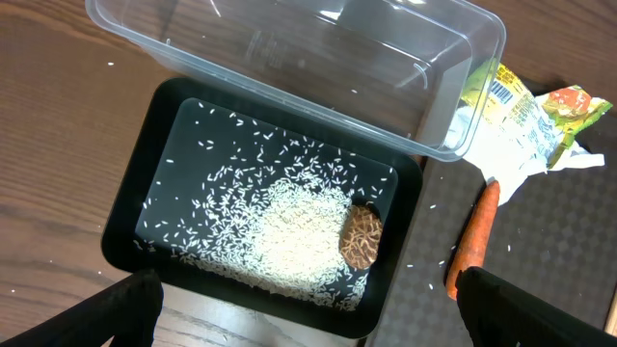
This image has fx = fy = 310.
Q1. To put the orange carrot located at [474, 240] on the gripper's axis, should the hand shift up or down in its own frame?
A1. down

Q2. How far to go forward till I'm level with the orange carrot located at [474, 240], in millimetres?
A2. 197 millimetres

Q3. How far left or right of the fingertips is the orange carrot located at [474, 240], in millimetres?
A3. 175 millimetres right

